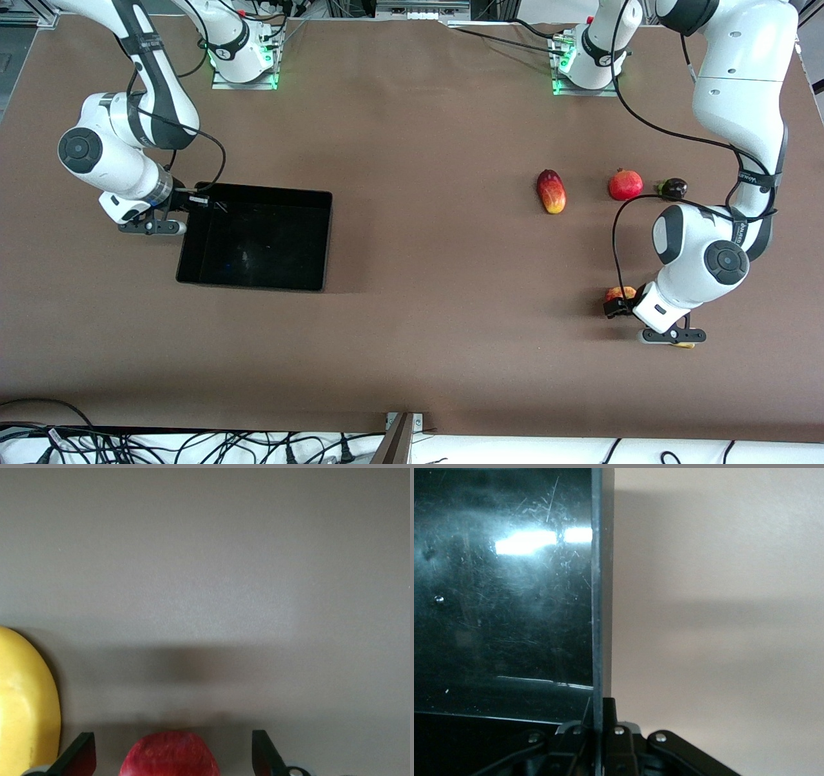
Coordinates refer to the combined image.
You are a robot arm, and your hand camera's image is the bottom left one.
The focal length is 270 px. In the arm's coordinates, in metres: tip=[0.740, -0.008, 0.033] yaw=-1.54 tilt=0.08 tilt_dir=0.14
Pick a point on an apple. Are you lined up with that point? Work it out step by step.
Apple: pixel (168, 768)
Where the gripper would land: (175, 733)
Offset right in the picture ≈ -0.002 m
Offset up in the picture ≈ -0.011 m
Picture right, in the arm's axes = (cos(yaw), sin(yaw)) = (cos(-1.54), sin(-1.54)) = (0.031, -1.000)
Picture up, in the arm's axes = (-sin(yaw), cos(yaw)) = (1.000, 0.031)
Move = offset right · picture right + offset up · picture up = -0.002 · (0.031, -1.000) + (-0.011) · (1.000, 0.031) = (-0.011, 0.002) m
Target = tip + move = (0.740, -0.008) + (-0.011, 0.002) = (0.729, -0.006) m
Length of the move = √((-0.011)² + 0.002²) = 0.011 m
Lined up (within 0.02 m)? 0.011 < 0.02, so yes
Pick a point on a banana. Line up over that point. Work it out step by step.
Banana: pixel (18, 702)
Where the gripper would land: (175, 733)
Offset right in the picture ≈ -0.101 m
Offset up in the picture ≈ 0.021 m
Picture right, in the arm's axes = (cos(yaw), sin(yaw)) = (cos(-1.54), sin(-1.54)) = (0.031, -1.000)
Picture up, in the arm's axes = (-sin(yaw), cos(yaw)) = (1.000, 0.031)
Move = offset right · picture right + offset up · picture up = -0.101 · (0.031, -1.000) + 0.021 · (1.000, 0.031) = (0.018, 0.102) m
Target = tip + move = (0.740, -0.008) + (0.018, 0.102) = (0.758, 0.094) m
Length of the move = √(0.018² + 0.102²) = 0.104 m
Lined up before the move (within 0.02 m)? 0.104 ≥ 0.02, so no
